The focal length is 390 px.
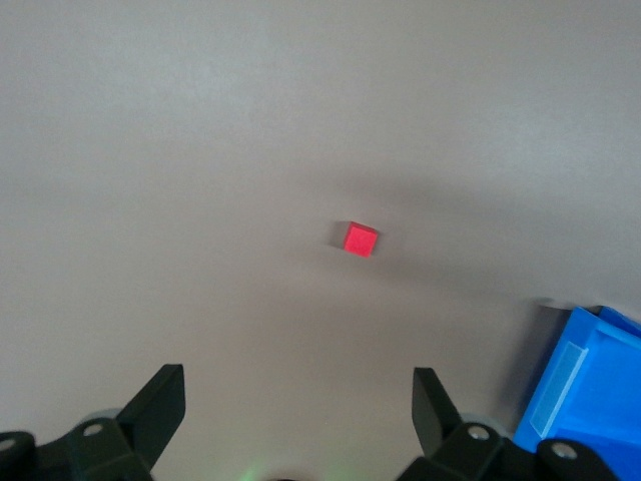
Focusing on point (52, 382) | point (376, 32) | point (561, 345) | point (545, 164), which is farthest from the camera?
point (52, 382)

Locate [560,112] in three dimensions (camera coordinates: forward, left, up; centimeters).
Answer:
(50.5, -31.1, 17.3)

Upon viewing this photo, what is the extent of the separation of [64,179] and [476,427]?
595 millimetres

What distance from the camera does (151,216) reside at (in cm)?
54.2

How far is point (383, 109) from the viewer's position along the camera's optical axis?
50.4 centimetres

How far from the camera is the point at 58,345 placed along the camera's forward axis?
597 millimetres

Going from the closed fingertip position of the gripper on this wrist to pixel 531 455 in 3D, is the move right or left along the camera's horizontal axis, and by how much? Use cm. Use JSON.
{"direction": "right", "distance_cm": 6.6}

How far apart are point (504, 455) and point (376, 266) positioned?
0.465 m

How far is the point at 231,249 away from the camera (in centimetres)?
55.5

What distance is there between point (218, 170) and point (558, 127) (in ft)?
1.497

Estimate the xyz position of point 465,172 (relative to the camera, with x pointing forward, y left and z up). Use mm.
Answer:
(528, -193, 98)

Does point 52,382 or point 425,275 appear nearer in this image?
point 425,275

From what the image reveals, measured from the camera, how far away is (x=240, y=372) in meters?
0.609

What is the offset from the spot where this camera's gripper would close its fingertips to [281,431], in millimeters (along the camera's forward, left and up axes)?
(476, 59, -247)

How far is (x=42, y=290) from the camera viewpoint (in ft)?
1.878

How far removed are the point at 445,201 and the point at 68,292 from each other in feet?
1.853

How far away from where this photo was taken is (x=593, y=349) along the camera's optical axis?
521 millimetres

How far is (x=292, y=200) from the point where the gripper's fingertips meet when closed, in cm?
39.4

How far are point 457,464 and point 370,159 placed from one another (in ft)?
1.533

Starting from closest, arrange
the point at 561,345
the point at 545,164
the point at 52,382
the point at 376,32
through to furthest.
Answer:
1. the point at 376,32
2. the point at 545,164
3. the point at 561,345
4. the point at 52,382

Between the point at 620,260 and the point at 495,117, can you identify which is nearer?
the point at 495,117

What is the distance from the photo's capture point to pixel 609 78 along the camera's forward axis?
49.4 cm

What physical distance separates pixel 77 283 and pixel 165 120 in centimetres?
27.7

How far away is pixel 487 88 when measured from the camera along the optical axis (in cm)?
49.7

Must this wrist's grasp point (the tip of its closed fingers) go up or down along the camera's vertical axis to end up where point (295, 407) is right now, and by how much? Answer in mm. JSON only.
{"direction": "down", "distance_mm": 201}

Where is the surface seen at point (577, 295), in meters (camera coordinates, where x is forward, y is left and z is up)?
(0.573, -0.378, -0.075)
